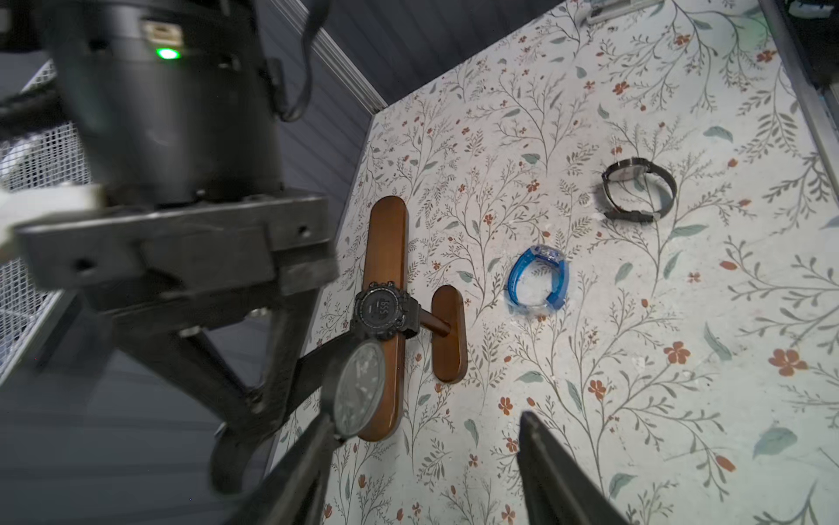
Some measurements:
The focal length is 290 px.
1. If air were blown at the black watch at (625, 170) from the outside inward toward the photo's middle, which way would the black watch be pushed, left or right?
left
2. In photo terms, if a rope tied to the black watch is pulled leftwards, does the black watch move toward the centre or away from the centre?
toward the centre
